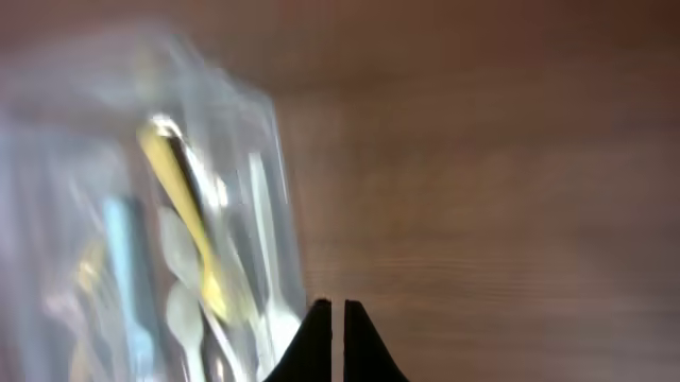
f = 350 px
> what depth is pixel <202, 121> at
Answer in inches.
Approximately 9.9 inches.
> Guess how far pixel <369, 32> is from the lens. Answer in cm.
Approximately 21.7 centimeters.
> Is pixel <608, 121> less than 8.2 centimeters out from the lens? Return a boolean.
False
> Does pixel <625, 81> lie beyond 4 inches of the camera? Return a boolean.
True
